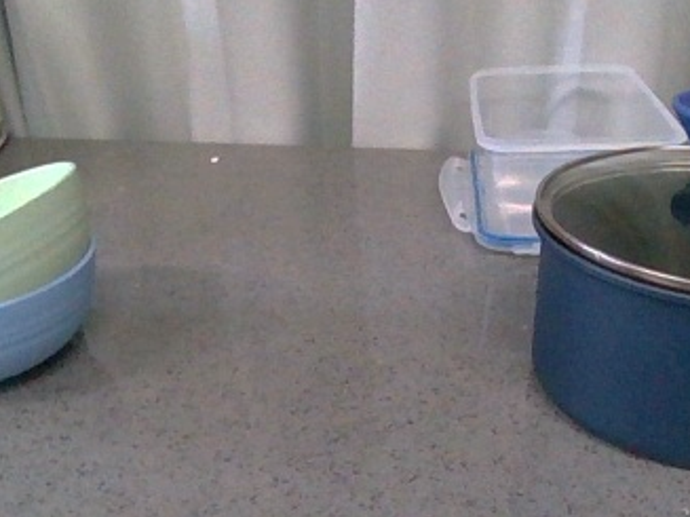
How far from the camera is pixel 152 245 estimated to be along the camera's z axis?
1.882 ft

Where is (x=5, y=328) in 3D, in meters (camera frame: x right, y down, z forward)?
(-0.147, 0.031, 0.374)

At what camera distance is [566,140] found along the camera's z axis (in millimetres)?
712

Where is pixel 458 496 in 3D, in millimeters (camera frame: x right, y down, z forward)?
(45, 94, 322)

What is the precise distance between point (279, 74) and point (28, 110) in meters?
0.240

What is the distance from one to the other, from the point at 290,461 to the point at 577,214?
0.525 ft

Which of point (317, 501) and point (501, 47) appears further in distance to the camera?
point (501, 47)

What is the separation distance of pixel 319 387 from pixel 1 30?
525 millimetres

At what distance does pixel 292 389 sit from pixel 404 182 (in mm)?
303

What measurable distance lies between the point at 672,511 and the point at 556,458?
52 mm

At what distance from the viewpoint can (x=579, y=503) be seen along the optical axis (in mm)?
314

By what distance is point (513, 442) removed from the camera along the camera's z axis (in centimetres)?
35.2

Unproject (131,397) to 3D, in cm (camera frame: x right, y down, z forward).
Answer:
(-10.0, 6.6, 39.9)

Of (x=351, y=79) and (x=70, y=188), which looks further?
(x=351, y=79)

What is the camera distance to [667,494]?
315mm

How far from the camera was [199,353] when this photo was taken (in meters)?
0.434

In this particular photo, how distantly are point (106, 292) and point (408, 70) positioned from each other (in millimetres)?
335

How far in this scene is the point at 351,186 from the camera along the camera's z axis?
2.180 feet

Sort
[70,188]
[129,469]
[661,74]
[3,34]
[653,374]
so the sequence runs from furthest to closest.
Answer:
[3,34] → [661,74] → [70,188] → [129,469] → [653,374]

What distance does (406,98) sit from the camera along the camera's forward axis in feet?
2.395

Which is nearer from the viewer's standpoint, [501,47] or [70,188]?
[70,188]

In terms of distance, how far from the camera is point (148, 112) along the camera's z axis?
0.803m

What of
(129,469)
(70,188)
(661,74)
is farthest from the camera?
(661,74)
